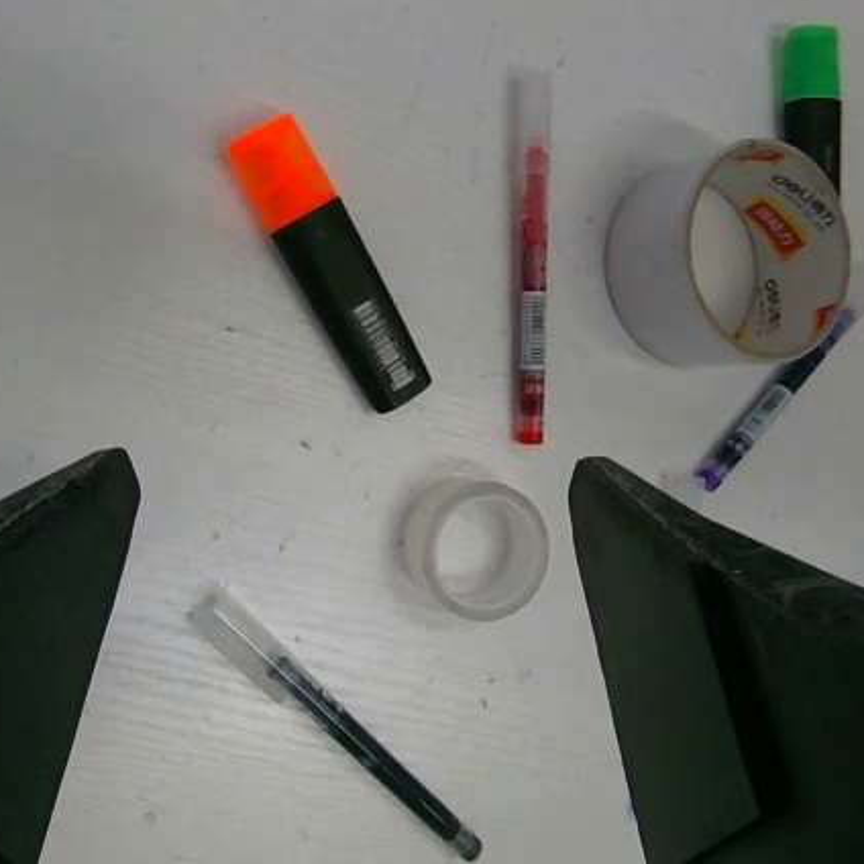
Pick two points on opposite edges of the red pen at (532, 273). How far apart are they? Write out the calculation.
Real span ≈ 14.3 cm
Edge pixels: (532, 72), (532, 443)
Span in pixels = 443 − 72 = 371 px
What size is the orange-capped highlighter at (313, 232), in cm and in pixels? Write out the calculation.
Real span ≈ 10.4 cm
Edge pixels: (255, 128), (408, 400)
Span in pixels = √((408 − 255)² + (400 − 128)²) = 312 px
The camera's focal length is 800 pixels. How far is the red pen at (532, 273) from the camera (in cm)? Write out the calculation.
Depth = focal length × real span / span in pixels = 800 × 14.3 / 371 = 30.8 cm
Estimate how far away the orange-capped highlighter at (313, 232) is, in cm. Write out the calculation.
Depth = focal length × real span / span in pixels = 800 × 10.4 / 312 = 26.7 cm
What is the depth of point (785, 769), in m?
0.072
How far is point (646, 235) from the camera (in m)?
0.301
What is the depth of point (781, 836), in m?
0.076
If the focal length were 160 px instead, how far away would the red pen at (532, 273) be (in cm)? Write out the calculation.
Depth = focal length × real span / span in pixels = 160 × 14.3 / 371 = 6.2 cm
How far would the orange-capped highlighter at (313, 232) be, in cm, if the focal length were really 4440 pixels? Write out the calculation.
Depth = focal length × real span / span in pixels = 4440 × 10.4 / 312 = 148.0 cm
